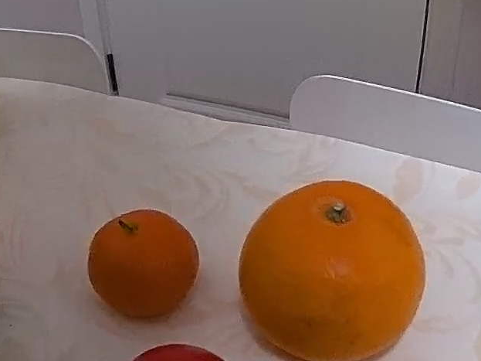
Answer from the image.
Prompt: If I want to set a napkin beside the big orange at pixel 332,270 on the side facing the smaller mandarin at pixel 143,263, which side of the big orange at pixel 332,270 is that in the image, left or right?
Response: left

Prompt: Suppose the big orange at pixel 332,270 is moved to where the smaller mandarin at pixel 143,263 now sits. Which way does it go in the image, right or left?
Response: left

